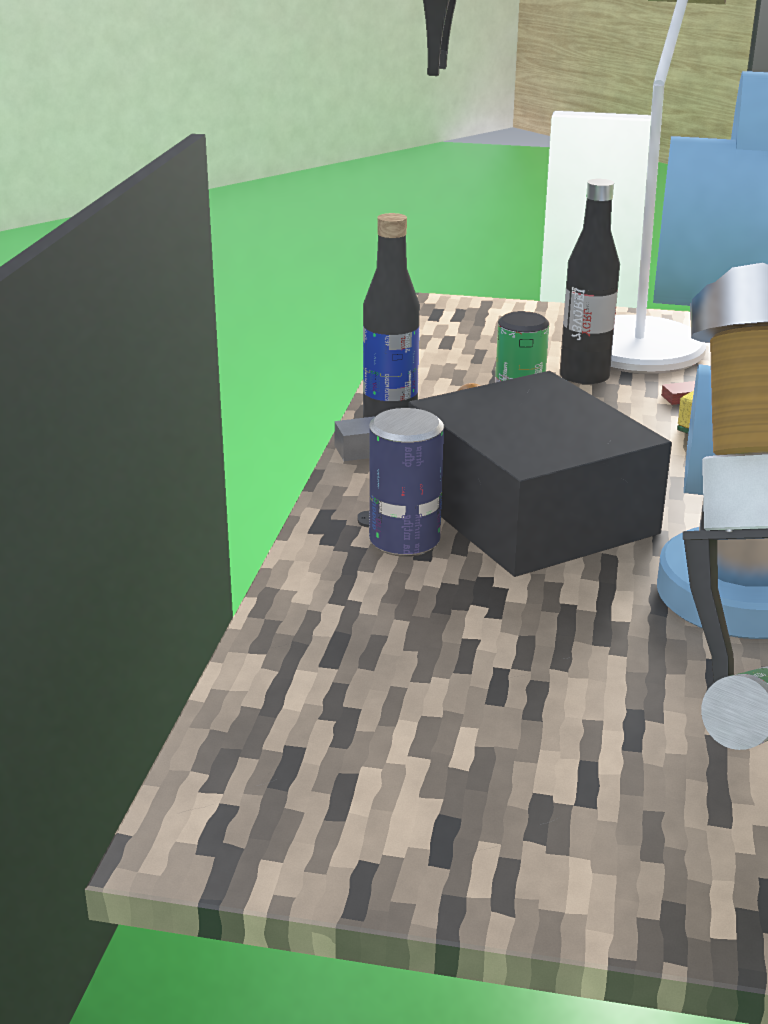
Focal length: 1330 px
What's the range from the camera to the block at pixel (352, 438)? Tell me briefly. Roughly 4.5 ft from the viewpoint.
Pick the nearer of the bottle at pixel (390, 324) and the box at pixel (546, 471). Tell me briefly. Looks like the box.
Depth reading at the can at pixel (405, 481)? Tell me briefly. I'd say 3.8 ft.
